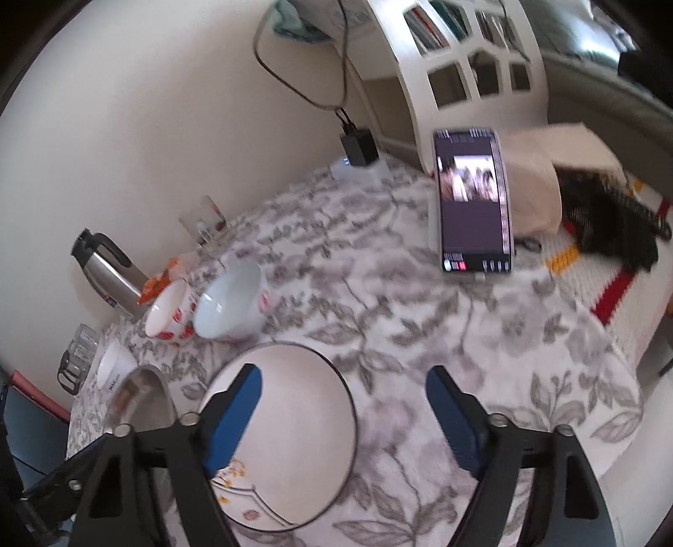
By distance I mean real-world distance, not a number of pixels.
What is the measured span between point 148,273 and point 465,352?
809 millimetres

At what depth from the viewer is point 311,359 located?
9.01 inches

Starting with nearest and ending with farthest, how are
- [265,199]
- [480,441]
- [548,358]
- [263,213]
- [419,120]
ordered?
[480,441] < [548,358] < [419,120] < [263,213] < [265,199]

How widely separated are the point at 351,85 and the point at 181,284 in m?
0.58

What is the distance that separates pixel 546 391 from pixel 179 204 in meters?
0.76

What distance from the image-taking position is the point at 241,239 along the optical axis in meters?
0.49

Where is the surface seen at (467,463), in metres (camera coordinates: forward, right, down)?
(0.062, 0.040, 0.053)

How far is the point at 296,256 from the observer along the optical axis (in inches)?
14.68

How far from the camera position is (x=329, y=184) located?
1.593ft

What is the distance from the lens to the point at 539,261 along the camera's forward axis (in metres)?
0.21

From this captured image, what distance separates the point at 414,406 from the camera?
19.0 centimetres

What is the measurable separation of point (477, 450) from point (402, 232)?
0.29m

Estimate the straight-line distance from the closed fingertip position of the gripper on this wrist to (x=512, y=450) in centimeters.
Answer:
9.1

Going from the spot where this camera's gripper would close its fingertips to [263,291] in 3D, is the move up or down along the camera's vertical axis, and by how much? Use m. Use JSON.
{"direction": "up", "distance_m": 0.042}

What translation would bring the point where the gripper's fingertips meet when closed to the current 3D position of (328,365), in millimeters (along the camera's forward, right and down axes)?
(84, -12, 21)

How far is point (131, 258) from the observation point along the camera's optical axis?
0.57 m

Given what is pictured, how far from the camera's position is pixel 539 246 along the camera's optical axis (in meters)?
0.22

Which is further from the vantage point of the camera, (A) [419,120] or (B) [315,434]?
(A) [419,120]

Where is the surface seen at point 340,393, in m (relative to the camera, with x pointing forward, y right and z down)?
(0.200, 0.000, 0.078)

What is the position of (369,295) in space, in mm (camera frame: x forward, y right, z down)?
(276, 30, -1)

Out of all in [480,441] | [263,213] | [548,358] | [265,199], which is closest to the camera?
[480,441]

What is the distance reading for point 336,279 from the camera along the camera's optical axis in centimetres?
31.1

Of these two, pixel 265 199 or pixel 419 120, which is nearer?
pixel 419 120

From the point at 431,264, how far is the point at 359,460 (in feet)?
0.68

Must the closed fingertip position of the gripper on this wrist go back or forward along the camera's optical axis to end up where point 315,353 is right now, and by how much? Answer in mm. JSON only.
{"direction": "forward", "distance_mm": 96}

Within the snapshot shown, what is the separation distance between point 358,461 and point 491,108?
0.57 m

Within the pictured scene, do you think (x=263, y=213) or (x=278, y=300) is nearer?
(x=278, y=300)
